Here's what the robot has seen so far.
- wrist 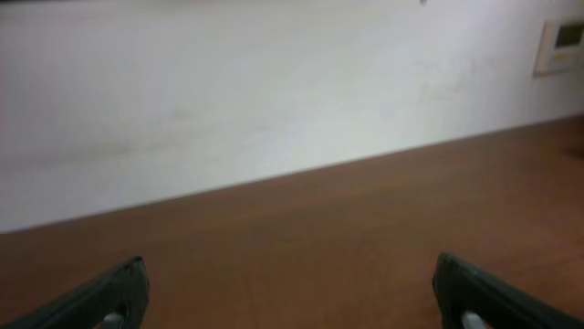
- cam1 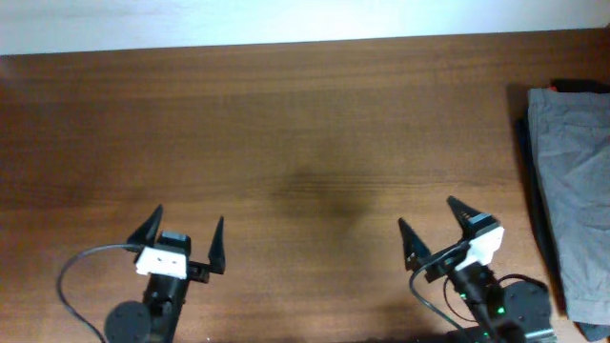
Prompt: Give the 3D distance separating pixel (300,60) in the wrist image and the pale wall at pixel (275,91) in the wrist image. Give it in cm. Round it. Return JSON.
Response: {"answer_cm": 8}

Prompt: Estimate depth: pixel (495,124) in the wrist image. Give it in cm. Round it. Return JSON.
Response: {"answer_cm": 79}

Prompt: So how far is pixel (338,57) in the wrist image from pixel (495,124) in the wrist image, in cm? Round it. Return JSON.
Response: {"answer_cm": 50}

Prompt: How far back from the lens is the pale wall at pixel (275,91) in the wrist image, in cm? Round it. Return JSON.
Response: {"answer_cm": 61}

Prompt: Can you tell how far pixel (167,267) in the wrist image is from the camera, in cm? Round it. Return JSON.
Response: {"answer_cm": 43}

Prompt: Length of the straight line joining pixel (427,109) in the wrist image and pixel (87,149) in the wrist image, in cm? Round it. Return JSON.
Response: {"answer_cm": 74}

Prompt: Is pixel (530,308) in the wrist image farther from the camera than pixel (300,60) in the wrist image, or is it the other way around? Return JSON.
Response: {"answer": "pixel (300,60) in the wrist image"}

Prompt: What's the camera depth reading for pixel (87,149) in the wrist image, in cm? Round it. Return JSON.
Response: {"answer_cm": 56}

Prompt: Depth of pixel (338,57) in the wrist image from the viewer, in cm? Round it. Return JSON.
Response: {"answer_cm": 62}

